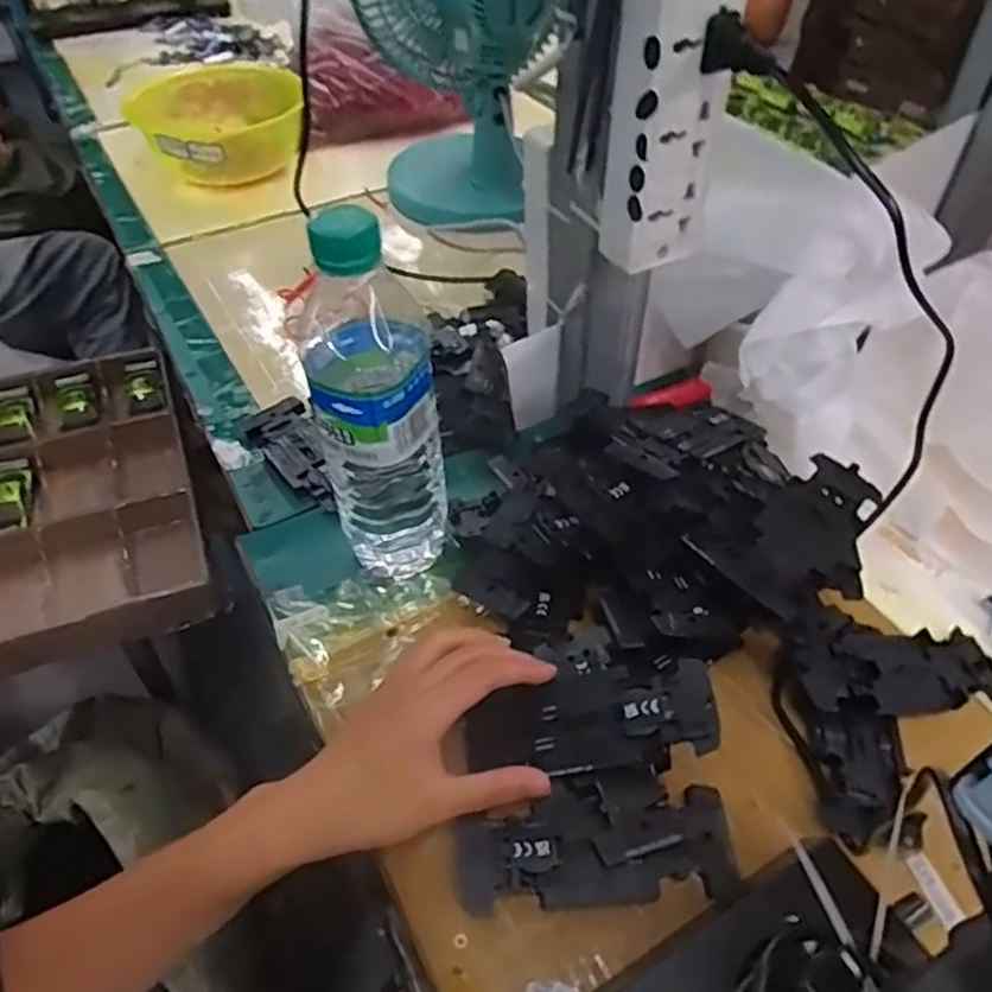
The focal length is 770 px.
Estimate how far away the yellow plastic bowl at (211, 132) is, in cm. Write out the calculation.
Edges: (121, 112), (301, 112)
Actual span ≈ 20.5 cm
Apparent span = 301 - 121 = 180 px
Distance = focal length * actual span / apparent span = 770 * 20.5 / 180 = 87.7 cm
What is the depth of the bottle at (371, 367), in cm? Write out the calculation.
Edges: (331, 206), (414, 575)
Actual span ≈ 20.7 cm
Apparent span = sqrt((414 - 331)^2 + (575 - 206)^2) = 378 px
Distance = focal length * actual span / apparent span = 770 * 20.7 / 378 = 42.2 cm
